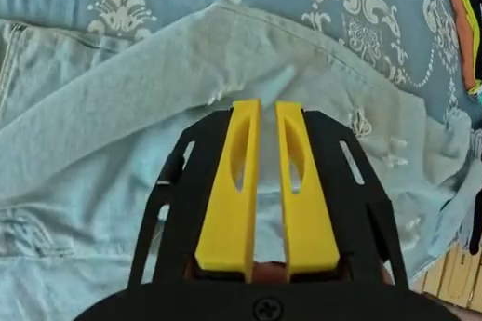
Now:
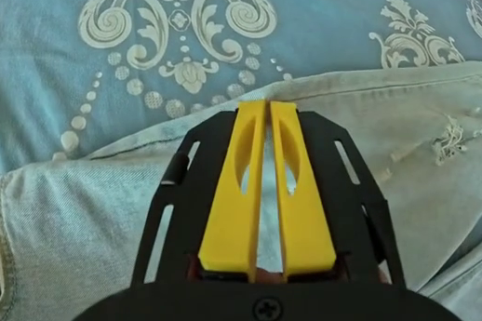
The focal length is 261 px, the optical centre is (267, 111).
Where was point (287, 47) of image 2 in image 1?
out of view
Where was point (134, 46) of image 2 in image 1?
out of view
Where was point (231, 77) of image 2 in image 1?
out of view
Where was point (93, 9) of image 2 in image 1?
out of view
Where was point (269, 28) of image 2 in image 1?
out of view
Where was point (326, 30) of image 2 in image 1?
out of view
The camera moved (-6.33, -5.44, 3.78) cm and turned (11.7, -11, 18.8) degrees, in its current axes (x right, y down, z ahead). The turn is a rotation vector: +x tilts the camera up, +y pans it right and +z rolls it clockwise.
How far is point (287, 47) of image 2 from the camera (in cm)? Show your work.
In image 1: out of view, so can't triangulate
Depth ≈ 25.5 cm
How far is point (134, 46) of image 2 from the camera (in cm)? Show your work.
In image 1: out of view, so can't triangulate
Depth ≈ 21.3 cm
